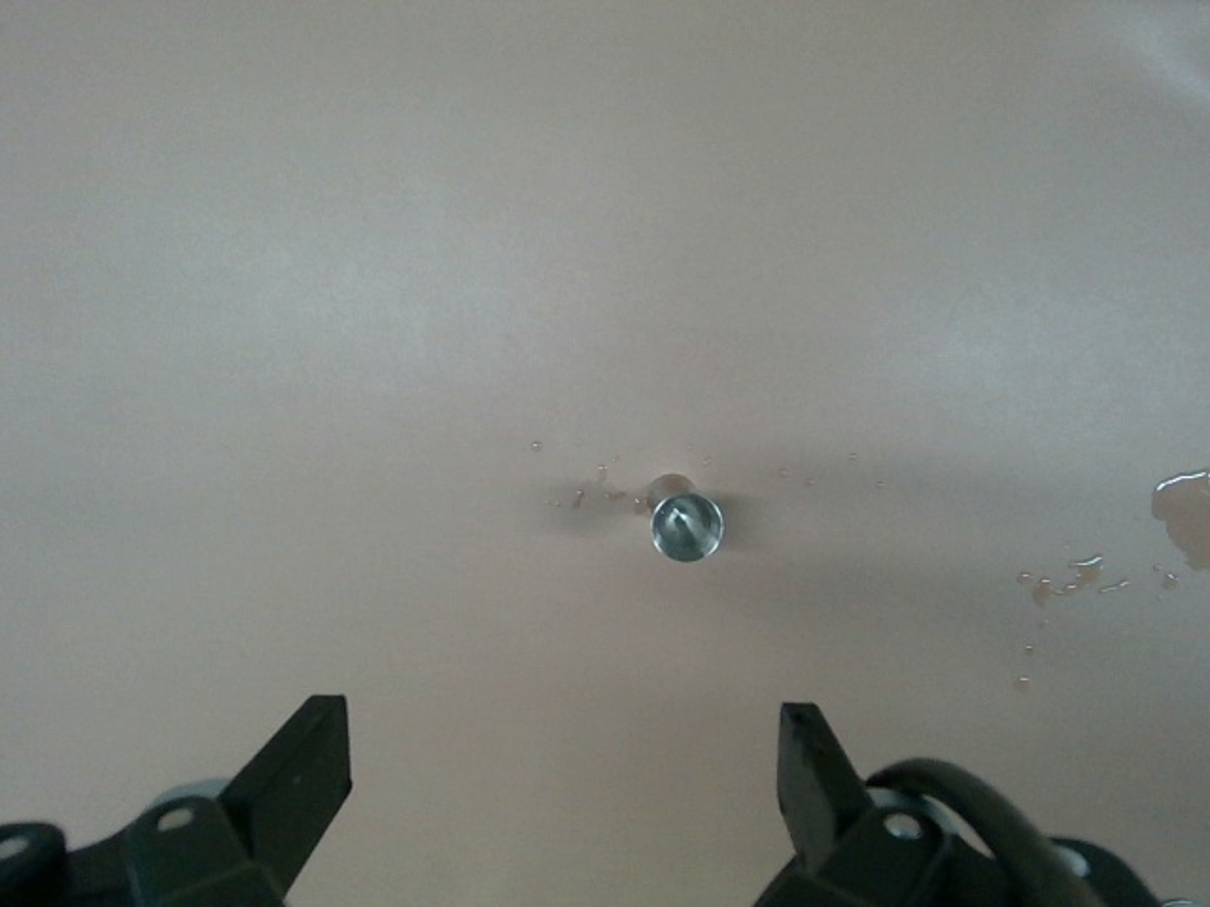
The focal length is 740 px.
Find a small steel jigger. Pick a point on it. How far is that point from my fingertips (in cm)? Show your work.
Where the fingertips would meet: at (564, 738), depth ≈ 16.4 cm
Small steel jigger: at (689, 526), depth ≈ 49.4 cm
Forward = object depth - fingertip depth = 49.4 - 16.4 = 33.0 cm
Right of the fingertips ≈ 6.3 cm
Down from the fingertips ≈ -1.9 cm
Straight-line distance = √(forward² + right² + down²) = √(33.0² + 6.3² + (-1.9)²) = 33.6 cm
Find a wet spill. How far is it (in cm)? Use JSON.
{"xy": [1182, 496], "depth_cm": 60.1}
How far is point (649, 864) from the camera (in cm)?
64.4
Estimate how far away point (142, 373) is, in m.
0.592
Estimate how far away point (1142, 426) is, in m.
0.594
